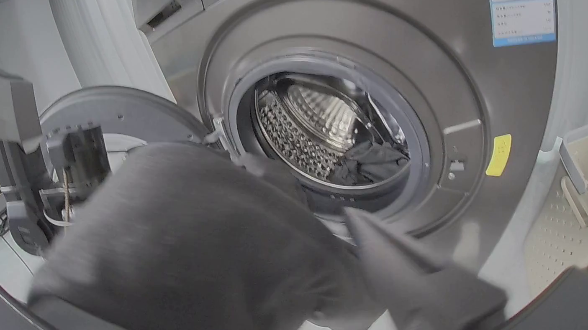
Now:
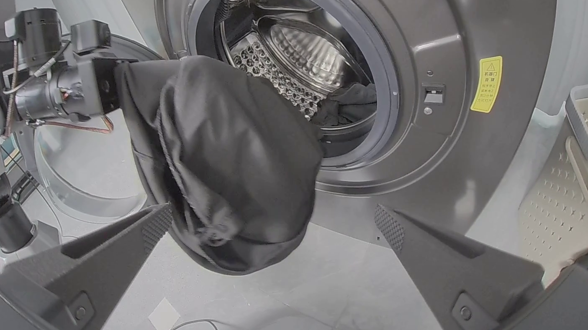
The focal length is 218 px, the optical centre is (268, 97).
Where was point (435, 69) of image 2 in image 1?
[460, 145]
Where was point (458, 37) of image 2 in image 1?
[479, 122]
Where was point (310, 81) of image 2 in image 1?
[330, 141]
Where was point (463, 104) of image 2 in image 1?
[479, 170]
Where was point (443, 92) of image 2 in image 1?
[464, 161]
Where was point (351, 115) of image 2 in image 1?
[370, 173]
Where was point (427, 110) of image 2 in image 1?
[451, 175]
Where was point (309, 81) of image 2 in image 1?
[329, 141]
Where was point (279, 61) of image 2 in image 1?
[297, 120]
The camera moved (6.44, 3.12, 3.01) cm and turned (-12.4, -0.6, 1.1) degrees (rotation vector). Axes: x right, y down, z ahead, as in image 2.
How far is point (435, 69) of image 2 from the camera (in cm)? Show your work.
Same point in image 1: (460, 145)
Lens distortion: too large to triangulate
Estimated depth ~ 15.9 cm
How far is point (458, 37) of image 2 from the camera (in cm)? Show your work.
Same point in image 1: (479, 122)
Lens distortion: too large to triangulate
Estimated depth ~ 13.1 cm
